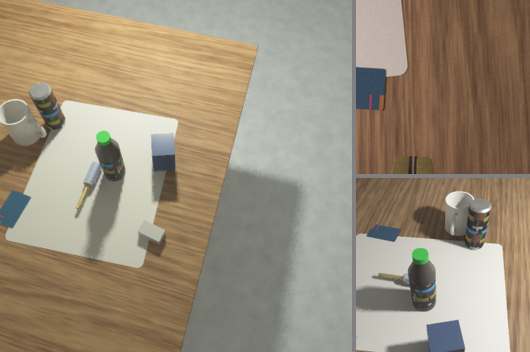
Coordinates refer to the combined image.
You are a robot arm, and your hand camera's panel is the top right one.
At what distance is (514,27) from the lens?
312 millimetres

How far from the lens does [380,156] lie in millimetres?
277

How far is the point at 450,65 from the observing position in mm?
297

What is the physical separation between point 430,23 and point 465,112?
0.419 ft

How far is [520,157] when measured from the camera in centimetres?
30.3

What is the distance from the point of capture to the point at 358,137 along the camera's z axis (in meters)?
0.275

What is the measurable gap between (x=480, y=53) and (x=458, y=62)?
1.25 inches

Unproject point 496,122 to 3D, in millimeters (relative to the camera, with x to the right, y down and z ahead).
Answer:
(70, 46, 301)

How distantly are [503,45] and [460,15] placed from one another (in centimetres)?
7.1

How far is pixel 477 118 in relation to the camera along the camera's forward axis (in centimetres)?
29.8

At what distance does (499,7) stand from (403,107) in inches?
7.38

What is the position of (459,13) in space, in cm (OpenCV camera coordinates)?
(2.2, -9.9, 30.2)

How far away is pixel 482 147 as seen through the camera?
0.297 metres

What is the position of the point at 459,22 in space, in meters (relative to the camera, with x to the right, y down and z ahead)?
(0.022, -0.087, 0.302)

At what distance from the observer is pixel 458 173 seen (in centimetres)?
29.0

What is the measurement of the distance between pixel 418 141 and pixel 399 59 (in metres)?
0.110

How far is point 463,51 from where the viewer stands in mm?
300
